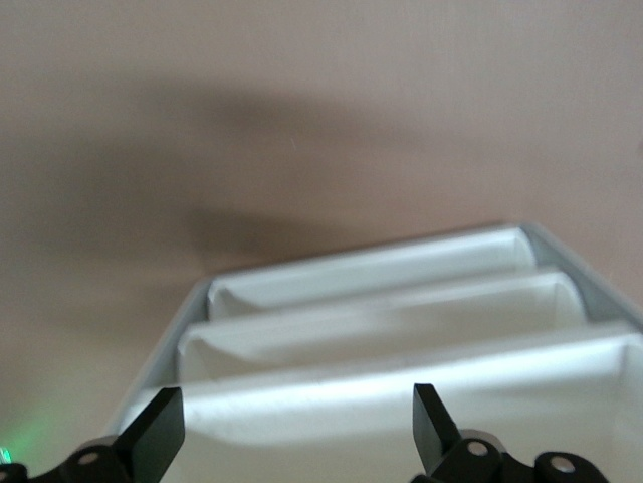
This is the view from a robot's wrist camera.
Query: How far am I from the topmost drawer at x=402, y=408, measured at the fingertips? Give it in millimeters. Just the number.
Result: 60
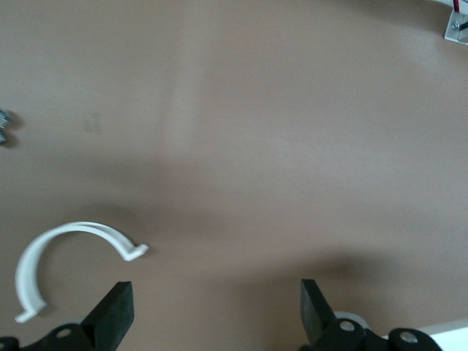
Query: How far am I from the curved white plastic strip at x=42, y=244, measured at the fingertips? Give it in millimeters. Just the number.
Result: 359
